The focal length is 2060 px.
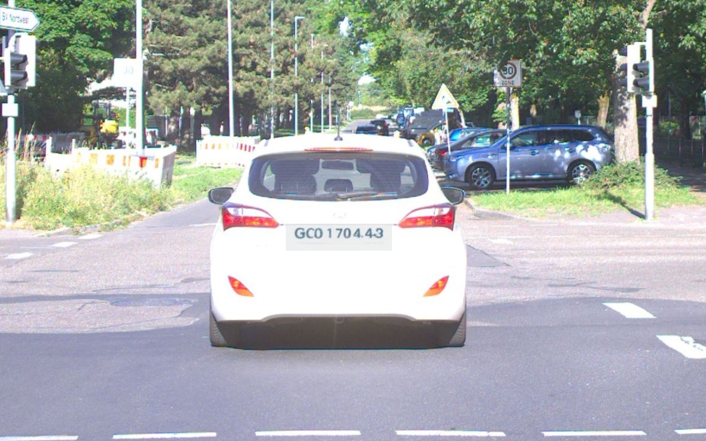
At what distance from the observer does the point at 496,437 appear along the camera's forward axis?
34.2 ft

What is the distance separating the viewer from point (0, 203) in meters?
34.6

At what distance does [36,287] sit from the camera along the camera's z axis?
20.6 metres

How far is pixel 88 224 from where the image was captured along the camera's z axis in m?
33.7

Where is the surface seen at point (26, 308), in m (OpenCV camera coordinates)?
(-2.90, 0.77, 18.39)

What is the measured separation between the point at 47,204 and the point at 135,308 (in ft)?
53.7

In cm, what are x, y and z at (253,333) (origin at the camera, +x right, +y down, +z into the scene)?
(-67, 76, 1388)

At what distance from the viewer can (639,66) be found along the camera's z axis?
4271 centimetres

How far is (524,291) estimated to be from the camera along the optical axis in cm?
1965

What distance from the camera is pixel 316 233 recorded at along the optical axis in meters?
13.3

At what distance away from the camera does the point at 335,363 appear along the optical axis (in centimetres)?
1376

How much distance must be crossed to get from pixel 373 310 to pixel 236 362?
43.2 inches

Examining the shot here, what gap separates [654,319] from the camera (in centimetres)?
1670

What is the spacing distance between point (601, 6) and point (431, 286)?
25658 mm

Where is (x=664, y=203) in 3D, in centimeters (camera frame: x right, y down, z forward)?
(591, -32, 3884)
